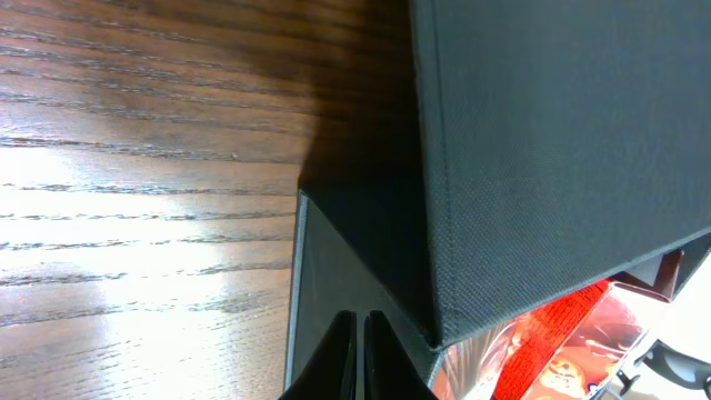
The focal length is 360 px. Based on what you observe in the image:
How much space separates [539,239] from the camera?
3.54 inches

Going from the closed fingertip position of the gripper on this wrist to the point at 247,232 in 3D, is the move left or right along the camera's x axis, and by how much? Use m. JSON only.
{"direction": "left", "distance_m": 0.041}

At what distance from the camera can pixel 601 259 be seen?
0.102 metres

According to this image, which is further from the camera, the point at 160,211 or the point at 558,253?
the point at 160,211

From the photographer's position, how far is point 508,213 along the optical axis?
8.5 cm

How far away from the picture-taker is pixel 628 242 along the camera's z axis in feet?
0.352

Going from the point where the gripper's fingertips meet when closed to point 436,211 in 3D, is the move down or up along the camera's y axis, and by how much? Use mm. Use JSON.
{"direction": "up", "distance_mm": 31}

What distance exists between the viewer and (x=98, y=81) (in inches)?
3.67

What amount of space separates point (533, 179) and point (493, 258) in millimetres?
23

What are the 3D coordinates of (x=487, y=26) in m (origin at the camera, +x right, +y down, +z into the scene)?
(0.030, -0.041, 0.084)

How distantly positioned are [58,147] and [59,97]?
1.4 cm

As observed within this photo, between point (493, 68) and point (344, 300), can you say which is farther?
point (344, 300)

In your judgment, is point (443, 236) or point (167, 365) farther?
point (167, 365)

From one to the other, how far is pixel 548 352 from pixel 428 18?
191mm

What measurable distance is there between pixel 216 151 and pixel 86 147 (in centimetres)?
3.4

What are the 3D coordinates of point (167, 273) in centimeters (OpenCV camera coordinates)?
(-6.9, 2.7, 13.0)

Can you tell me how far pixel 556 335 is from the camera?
0.618ft

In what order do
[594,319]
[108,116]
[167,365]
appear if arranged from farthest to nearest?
[594,319] > [167,365] > [108,116]

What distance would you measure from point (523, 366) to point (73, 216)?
222 millimetres

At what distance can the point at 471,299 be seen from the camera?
3.16 inches

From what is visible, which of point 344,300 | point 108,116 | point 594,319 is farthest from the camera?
point 594,319

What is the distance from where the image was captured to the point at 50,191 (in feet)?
0.328

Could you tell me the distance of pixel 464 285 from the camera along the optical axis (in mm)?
80

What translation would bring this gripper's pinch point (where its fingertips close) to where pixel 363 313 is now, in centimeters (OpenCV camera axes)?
(0.3, 0.0, 1.2)

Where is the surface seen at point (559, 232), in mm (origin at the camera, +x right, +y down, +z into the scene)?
(52, 8, 93)

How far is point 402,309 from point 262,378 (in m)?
0.132

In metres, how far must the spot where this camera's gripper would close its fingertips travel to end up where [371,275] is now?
0.015
